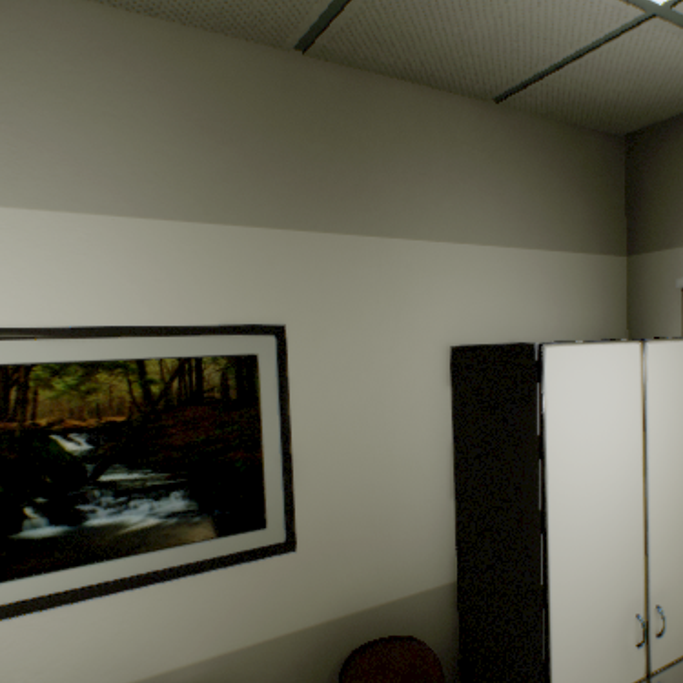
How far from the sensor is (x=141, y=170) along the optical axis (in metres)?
2.14

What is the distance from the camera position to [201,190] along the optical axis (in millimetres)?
2220

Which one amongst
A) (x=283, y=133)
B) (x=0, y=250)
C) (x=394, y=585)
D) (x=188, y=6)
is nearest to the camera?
(x=0, y=250)

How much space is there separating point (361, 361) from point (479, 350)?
1.65ft

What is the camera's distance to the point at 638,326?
10.4 ft

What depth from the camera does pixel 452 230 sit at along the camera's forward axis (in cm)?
271

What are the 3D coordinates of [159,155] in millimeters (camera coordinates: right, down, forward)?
(-614, -638, 2163)

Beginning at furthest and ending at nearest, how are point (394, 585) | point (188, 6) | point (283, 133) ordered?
point (394, 585) > point (283, 133) > point (188, 6)

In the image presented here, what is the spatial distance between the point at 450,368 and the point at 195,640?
1480 millimetres

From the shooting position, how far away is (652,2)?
1995 mm

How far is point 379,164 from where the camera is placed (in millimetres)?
2547

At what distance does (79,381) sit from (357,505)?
116cm

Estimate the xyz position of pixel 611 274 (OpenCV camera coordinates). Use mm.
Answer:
(1551, -385, 3195)

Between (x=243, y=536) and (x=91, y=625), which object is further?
(x=243, y=536)

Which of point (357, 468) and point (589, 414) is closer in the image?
point (589, 414)

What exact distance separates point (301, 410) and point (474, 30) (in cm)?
158

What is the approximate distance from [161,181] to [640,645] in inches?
104

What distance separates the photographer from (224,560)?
218 centimetres

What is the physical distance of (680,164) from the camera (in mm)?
2948

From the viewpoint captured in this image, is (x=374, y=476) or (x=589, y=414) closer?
(x=589, y=414)

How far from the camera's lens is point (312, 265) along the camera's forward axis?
7.87 feet

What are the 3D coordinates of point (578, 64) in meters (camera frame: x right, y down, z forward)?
(1.01, -1.17, 2.42)

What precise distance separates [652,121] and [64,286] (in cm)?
293
